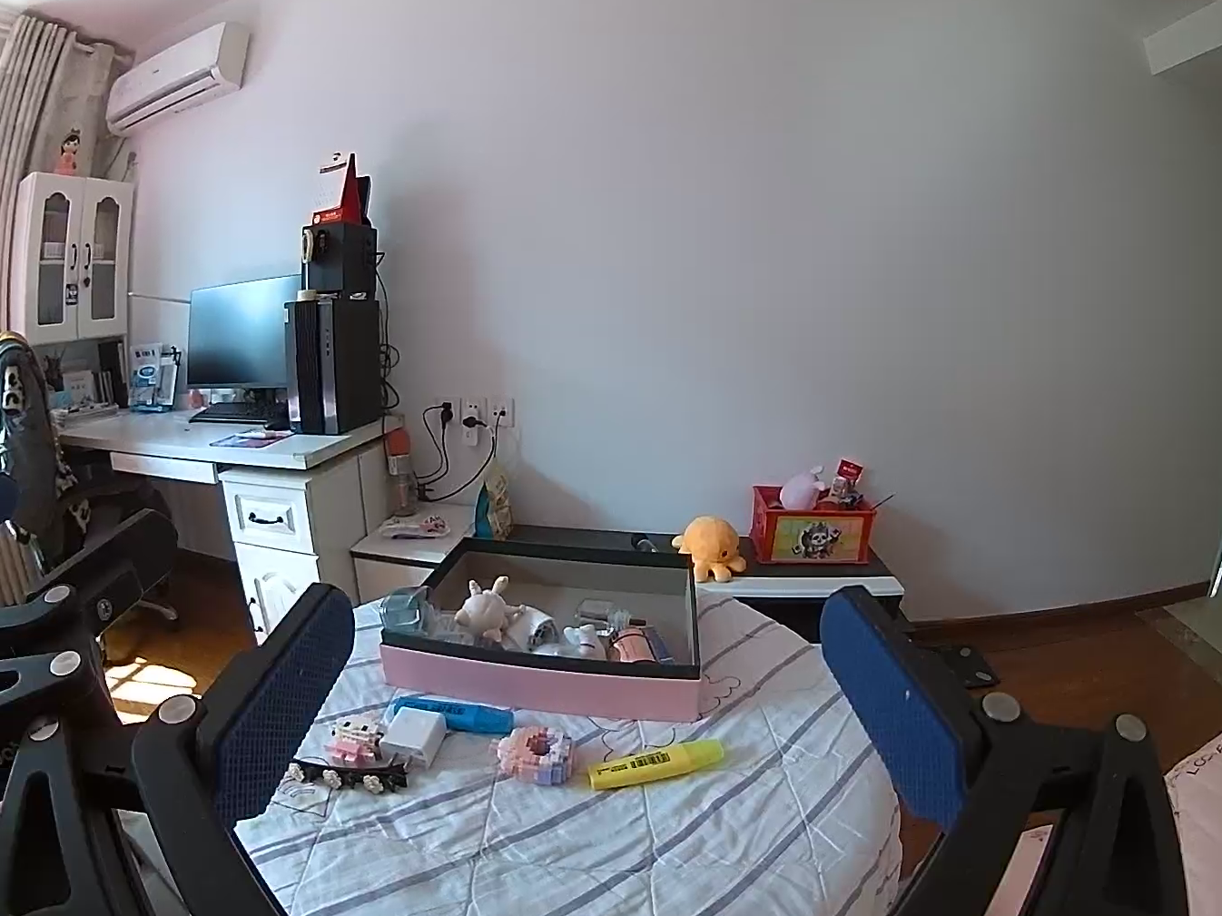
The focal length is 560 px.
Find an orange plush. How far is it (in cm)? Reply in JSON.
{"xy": [713, 546], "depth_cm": 138.0}
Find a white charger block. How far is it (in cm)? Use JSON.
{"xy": [418, 733], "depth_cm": 37.5}
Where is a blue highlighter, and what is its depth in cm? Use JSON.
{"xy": [468, 714], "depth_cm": 41.2}
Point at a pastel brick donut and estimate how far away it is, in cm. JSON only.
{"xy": [537, 755], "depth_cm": 35.9}
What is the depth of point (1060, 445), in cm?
147.7
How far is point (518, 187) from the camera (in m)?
1.59
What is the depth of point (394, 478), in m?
1.64
